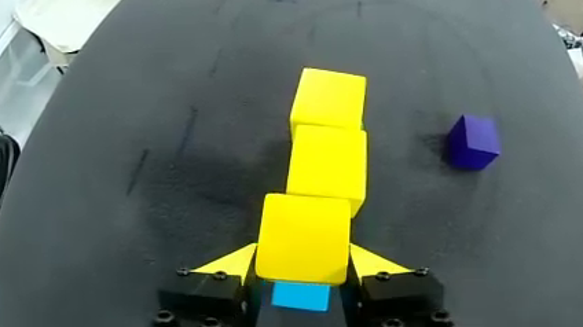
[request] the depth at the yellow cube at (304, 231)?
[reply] Roughly 9.7cm from the viewpoint.
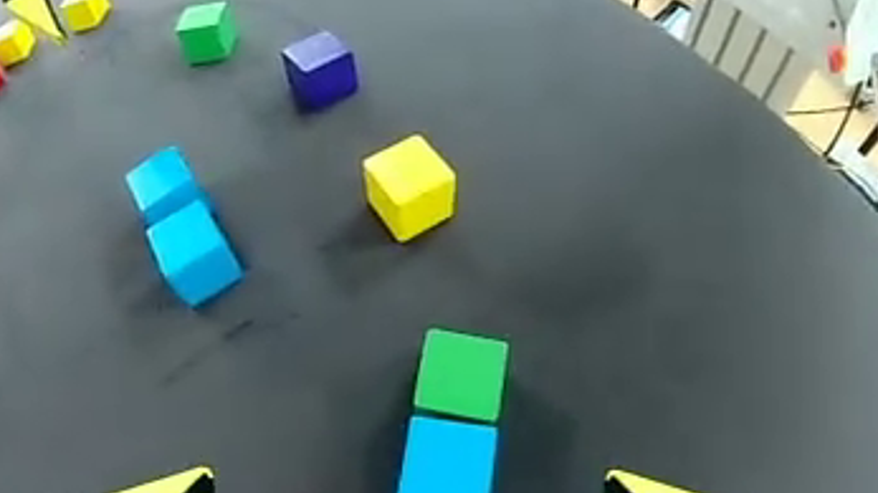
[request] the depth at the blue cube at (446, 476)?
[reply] Roughly 17.1cm from the viewpoint.
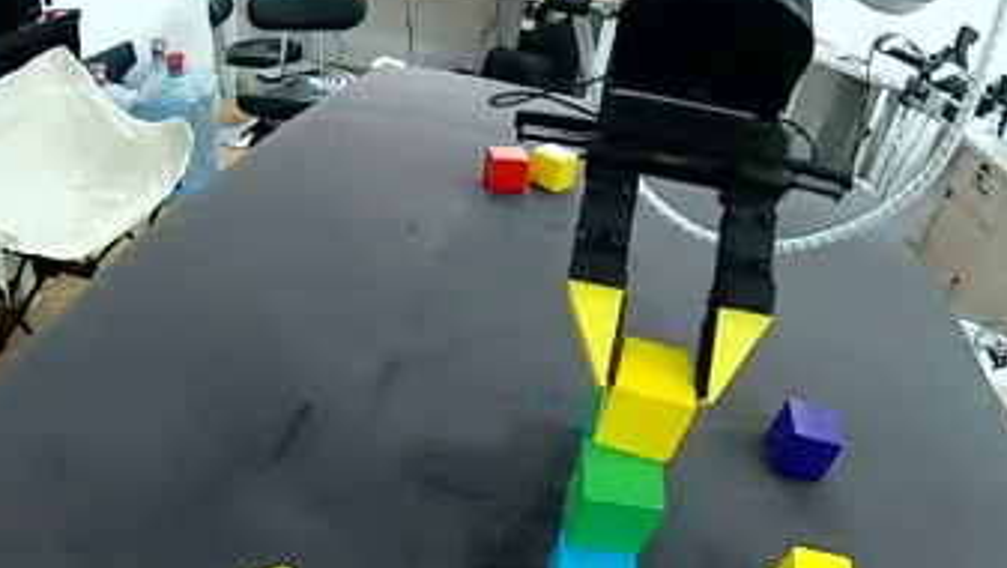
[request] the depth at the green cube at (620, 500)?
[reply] Roughly 21.5cm from the viewpoint.
